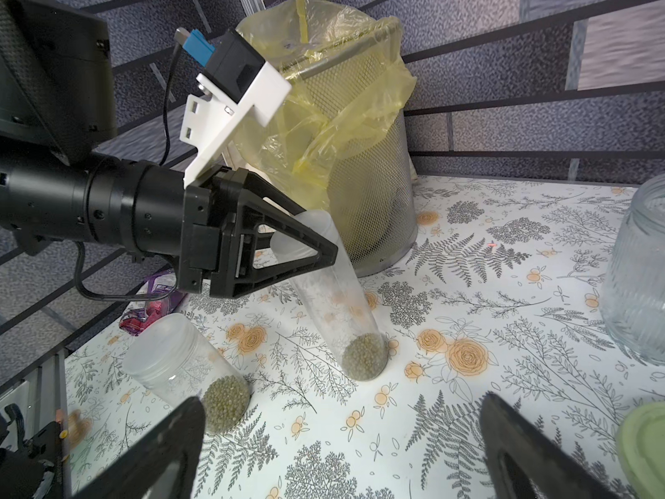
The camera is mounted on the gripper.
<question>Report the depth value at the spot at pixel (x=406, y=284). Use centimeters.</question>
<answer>39.2 cm</answer>
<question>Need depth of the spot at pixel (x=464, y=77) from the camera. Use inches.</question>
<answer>19.2 in</answer>
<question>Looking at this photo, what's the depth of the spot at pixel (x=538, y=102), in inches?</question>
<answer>17.2 in</answer>
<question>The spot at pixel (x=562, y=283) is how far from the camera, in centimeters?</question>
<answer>31.2 cm</answer>
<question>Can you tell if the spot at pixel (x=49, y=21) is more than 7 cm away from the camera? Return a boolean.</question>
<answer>true</answer>
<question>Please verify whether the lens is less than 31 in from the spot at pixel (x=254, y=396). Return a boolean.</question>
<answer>true</answer>
